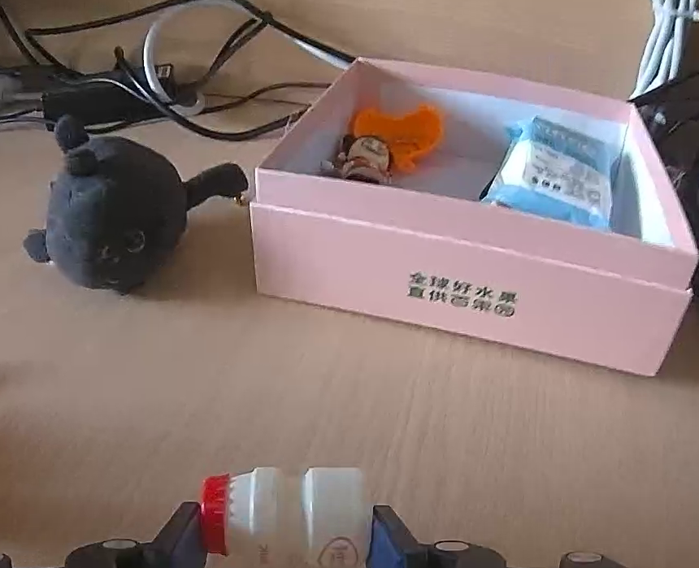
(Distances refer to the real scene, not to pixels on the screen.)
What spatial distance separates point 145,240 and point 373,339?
0.376 feet

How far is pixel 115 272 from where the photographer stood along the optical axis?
0.882 feet

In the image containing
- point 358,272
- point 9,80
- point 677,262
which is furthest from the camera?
point 9,80

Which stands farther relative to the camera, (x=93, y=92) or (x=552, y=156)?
(x=93, y=92)

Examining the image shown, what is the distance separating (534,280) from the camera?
0.25 meters

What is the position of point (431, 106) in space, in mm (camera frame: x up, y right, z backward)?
(124, 58, -408)

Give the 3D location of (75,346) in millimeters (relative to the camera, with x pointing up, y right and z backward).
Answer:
(-27, -127, -263)

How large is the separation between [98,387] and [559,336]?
205mm

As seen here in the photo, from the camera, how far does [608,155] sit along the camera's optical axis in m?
0.36

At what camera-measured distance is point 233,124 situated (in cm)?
46.0

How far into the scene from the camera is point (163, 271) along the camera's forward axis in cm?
31.0

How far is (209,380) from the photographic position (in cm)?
25.1

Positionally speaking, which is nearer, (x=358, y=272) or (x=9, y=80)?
(x=358, y=272)

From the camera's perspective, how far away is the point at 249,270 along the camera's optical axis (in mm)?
314

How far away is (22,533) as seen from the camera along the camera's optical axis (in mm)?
183

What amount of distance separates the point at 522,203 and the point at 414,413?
0.445ft

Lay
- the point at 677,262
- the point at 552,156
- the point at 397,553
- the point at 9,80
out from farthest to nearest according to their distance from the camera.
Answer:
the point at 9,80 → the point at 552,156 → the point at 677,262 → the point at 397,553

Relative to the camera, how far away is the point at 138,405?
0.777 ft

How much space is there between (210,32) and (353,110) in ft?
0.56

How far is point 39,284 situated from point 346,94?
22.4 cm

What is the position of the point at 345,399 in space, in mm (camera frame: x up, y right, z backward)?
(-47, -2, -248)

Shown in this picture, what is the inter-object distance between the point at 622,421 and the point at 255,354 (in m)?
0.17

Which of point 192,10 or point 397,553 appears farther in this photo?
point 192,10
